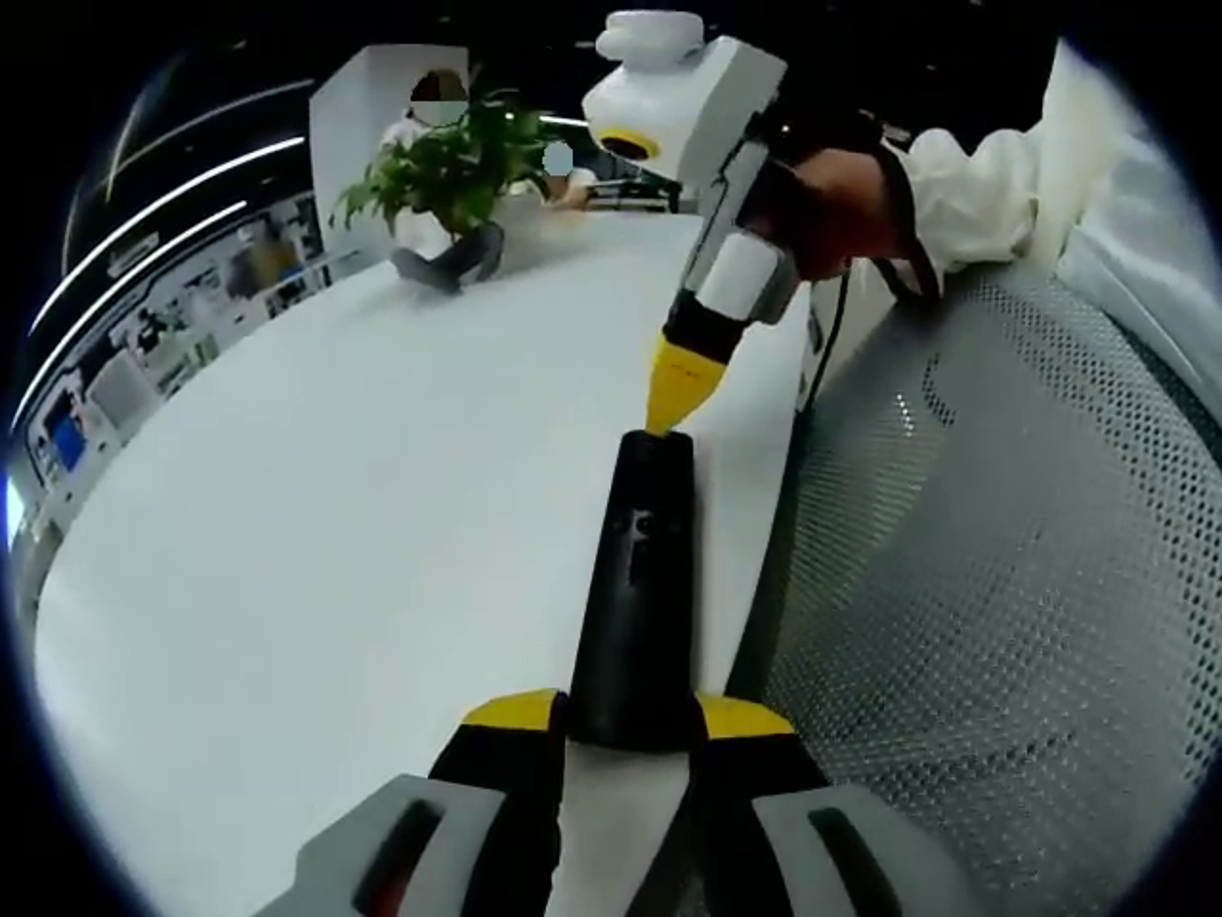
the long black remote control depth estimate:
5 in
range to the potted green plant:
16 in
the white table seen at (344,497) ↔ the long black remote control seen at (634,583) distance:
7 in
